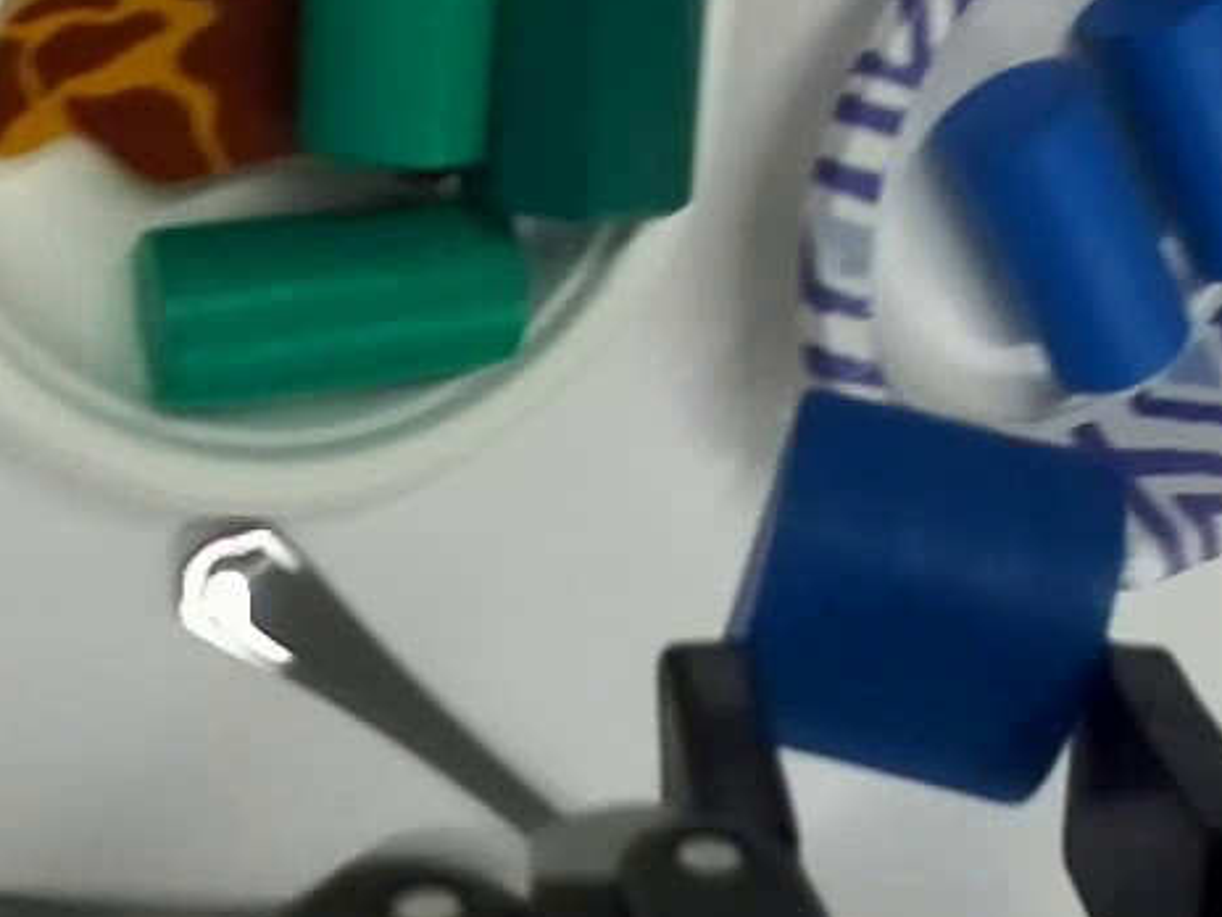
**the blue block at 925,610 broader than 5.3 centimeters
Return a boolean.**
false

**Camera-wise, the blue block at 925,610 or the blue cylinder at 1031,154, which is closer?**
blue block

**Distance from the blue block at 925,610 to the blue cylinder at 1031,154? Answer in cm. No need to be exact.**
21

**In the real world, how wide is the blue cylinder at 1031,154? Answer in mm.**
30

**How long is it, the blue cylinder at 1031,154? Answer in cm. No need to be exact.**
7

